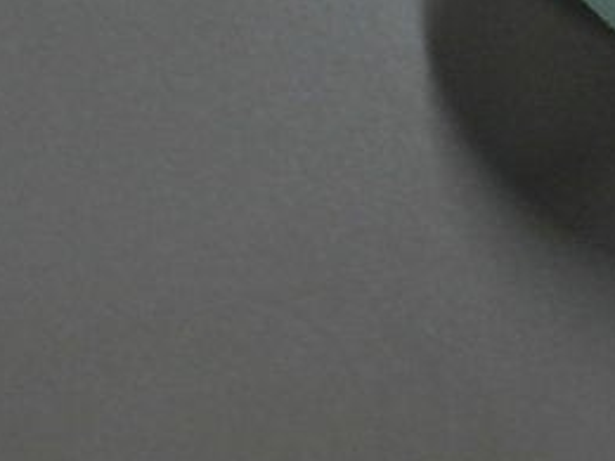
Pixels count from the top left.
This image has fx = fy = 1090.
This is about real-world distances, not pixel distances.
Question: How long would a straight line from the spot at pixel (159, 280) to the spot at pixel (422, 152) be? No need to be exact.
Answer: 6 centimeters

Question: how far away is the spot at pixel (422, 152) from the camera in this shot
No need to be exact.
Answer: 22 centimeters

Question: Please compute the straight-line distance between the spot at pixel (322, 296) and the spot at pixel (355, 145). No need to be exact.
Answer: 3 centimeters

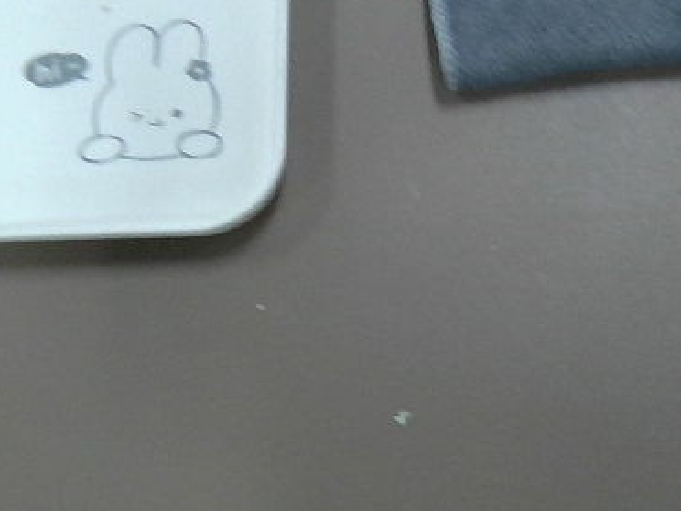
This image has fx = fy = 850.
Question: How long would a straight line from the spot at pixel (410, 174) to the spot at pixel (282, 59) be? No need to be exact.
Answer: 7 centimeters

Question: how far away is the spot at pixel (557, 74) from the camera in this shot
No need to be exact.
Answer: 33 centimeters

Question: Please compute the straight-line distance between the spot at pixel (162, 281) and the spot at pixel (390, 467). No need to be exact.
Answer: 12 centimeters

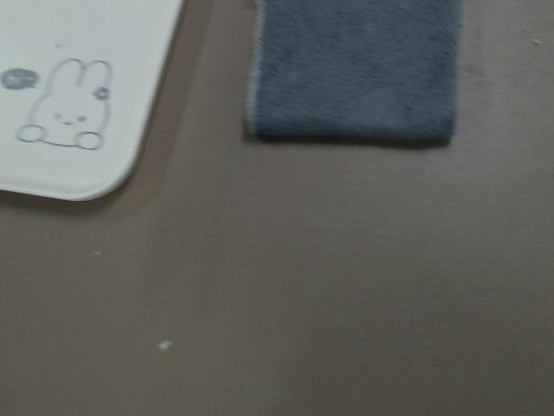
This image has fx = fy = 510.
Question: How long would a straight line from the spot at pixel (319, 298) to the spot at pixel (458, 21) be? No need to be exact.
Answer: 19 centimeters

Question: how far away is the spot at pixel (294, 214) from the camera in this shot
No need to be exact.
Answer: 29 centimeters

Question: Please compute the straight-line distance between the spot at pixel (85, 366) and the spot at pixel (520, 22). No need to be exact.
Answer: 33 centimeters

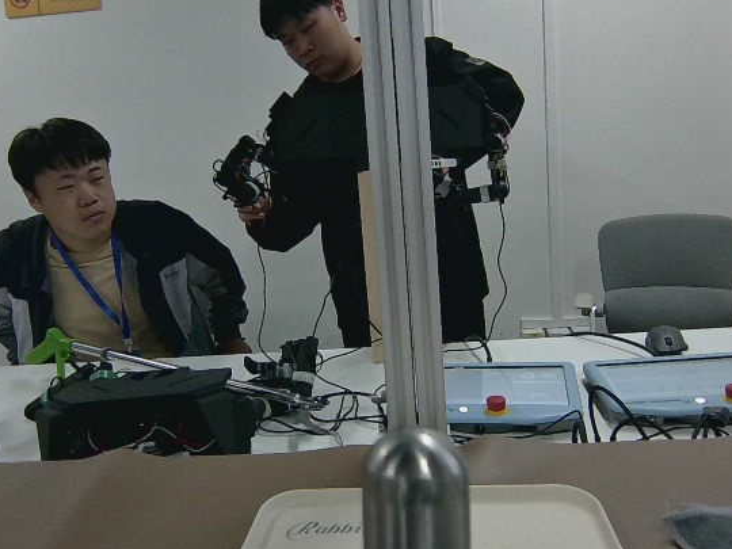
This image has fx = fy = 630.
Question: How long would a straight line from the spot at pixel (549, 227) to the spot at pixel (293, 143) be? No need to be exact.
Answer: 162 centimeters

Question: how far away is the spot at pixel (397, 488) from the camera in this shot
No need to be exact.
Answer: 13 centimeters

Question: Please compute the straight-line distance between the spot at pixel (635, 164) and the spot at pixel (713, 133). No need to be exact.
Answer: 32 centimeters

